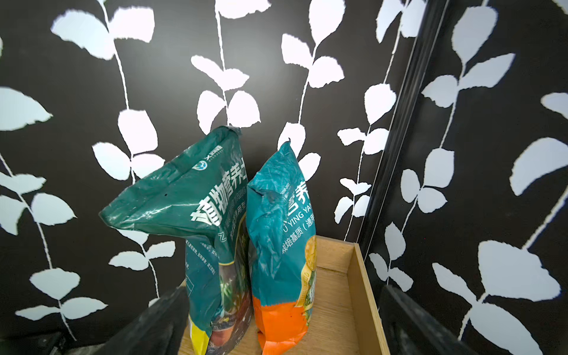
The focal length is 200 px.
Are the camera and the dark-green bag seen at 197,197 separated by more than 49 centimeters?
(A) Yes (B) No
B
how far away is the teal bag seen at 277,222 from the camera in this shot
(A) 15 centimeters (B) 25 centimeters
B
How much distance separates the camera from pixel 191,43?
(A) 19 centimeters (B) 40 centimeters
B
How far is the teal bag seen at 277,222 located from the dark-green bag seen at 197,197?
(A) 4 centimeters (B) 10 centimeters
B
Is pixel 123,52 at a shallower depth than pixel 409,282?
(A) No (B) Yes
B
For the log: distance between pixel 139,123 and pixel 409,282?
(A) 35 centimeters (B) 7 centimeters (C) 77 centimeters (D) 16 centimeters
C
Can you tell me which is farther away, pixel 139,123 or pixel 122,275?
(A) pixel 139,123 (B) pixel 122,275
B
